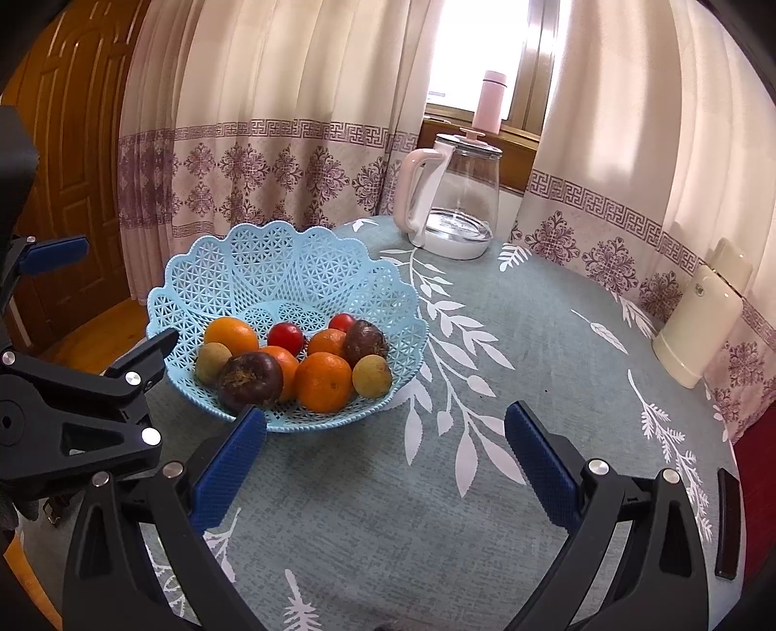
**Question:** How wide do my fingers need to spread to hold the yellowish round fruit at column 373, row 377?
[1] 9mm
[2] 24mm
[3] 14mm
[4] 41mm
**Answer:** [2]

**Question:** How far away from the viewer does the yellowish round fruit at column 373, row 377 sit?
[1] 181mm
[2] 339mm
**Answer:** [1]

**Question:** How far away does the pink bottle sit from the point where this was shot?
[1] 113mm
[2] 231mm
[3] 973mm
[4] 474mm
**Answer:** [4]

